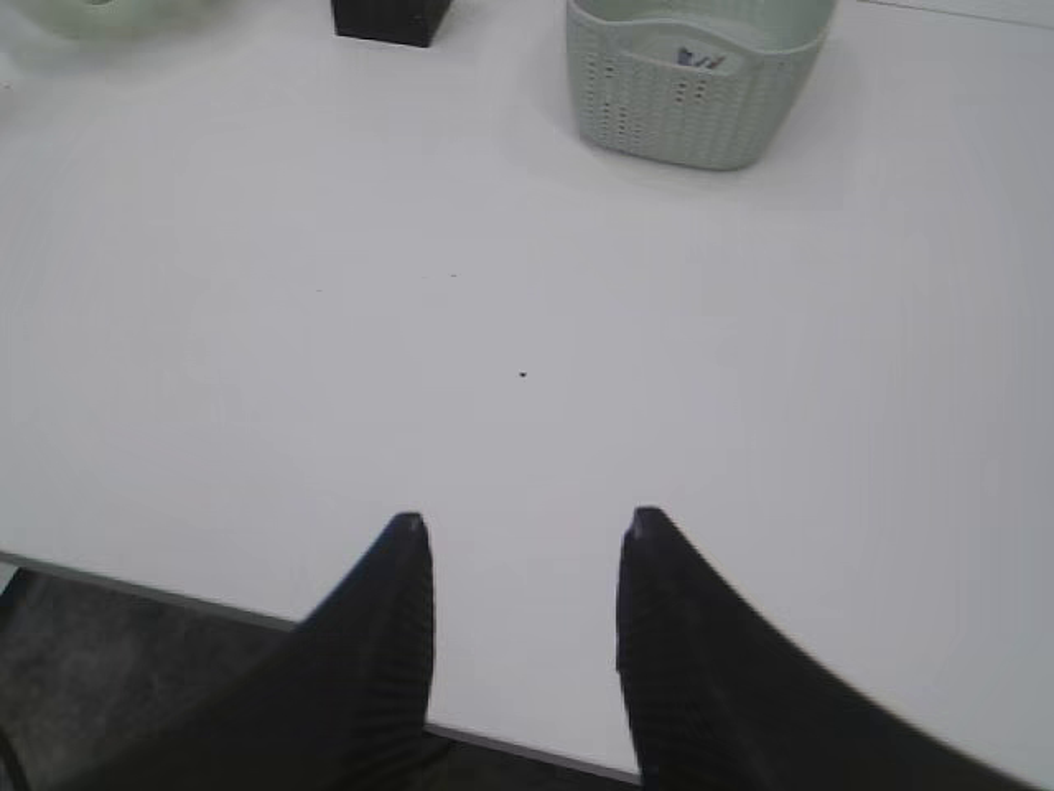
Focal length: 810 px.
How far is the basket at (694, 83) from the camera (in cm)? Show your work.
Real size ≈ 13.2 cm
Opposite edges: (572, 84), (802, 84)
Apparent size = 802 - 572 = 230 px
Depth = focal length · real size / apparent size = 810 · 13.2 / 230 = 46.5 cm
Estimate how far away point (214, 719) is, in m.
0.070
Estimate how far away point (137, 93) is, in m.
0.545
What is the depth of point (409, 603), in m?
0.096
